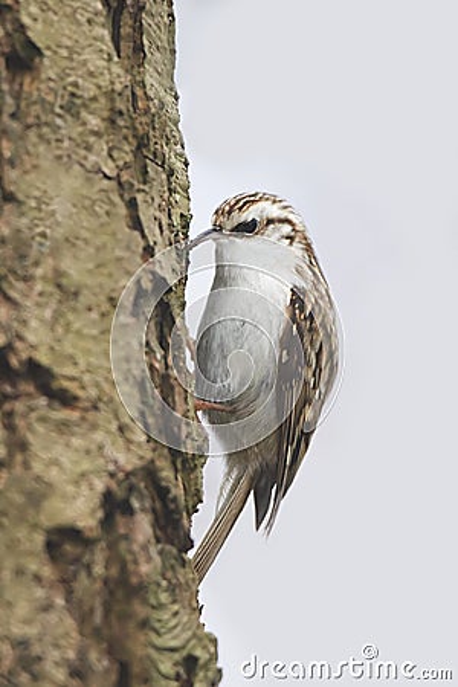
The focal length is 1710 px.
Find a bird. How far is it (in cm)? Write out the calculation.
Location: (260, 356)
Endpoints: (199, 582), (272, 194)
Apparent size = √((272 - 199)² + (582 - 194)²) = 395 px
Real size ≈ 11.2 cm
Distance from the camera = focal length × real size / apparent size = 1710 × 11.2 / 395 = 48.5 cm
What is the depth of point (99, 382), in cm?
31.5
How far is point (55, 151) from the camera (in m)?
0.321
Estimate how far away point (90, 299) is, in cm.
31.8
